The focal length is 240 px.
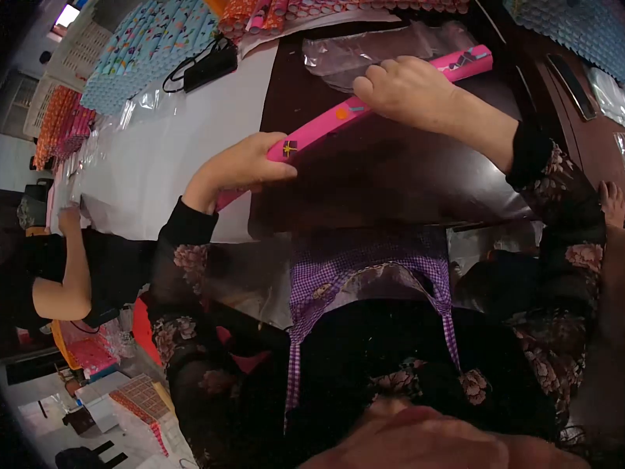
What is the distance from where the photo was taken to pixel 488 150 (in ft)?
0.608

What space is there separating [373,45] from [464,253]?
3.290 feet

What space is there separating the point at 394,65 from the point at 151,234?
535 millimetres

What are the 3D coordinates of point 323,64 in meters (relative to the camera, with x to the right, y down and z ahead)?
(0.013, -0.346, 0.398)

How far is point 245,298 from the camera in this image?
117.1 centimetres

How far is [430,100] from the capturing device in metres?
0.188

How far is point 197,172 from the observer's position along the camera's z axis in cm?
27.0

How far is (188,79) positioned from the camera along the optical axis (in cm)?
49.3

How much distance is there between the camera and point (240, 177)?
0.270 m

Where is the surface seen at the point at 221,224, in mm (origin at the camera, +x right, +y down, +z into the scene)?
(-175, -20, 439)

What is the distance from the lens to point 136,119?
556 mm

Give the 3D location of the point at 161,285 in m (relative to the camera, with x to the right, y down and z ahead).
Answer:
(-0.324, 0.107, 0.431)

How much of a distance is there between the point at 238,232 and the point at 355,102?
0.995ft

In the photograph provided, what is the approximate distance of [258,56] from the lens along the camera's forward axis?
1.485 ft

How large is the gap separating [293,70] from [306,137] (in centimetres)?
28.2

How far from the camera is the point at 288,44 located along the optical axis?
1.398ft
